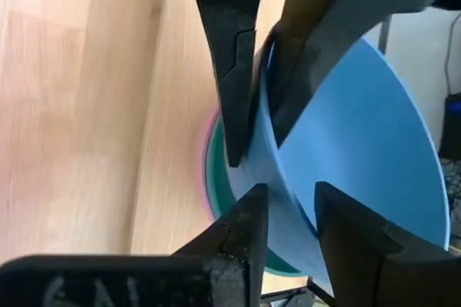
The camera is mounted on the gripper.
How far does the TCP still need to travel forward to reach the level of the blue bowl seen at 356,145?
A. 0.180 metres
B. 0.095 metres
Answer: B
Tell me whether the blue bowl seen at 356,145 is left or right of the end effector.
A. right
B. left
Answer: A
